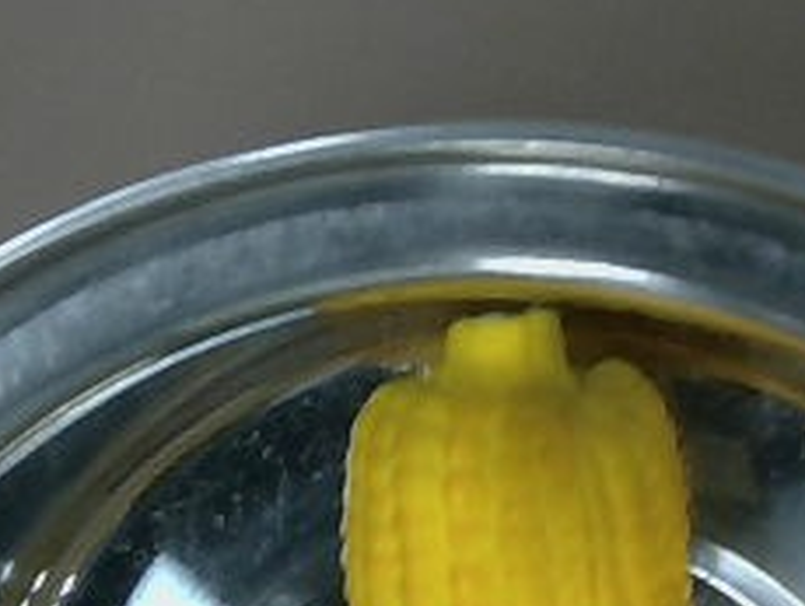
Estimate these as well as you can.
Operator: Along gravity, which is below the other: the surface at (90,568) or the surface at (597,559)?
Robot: The surface at (90,568).
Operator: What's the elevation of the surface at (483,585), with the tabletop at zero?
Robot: 4.0 inches.
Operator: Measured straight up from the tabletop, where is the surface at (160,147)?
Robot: 0.0 inches.
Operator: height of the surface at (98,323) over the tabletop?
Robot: 5.0 inches.
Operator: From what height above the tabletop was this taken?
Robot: 12.4 inches.
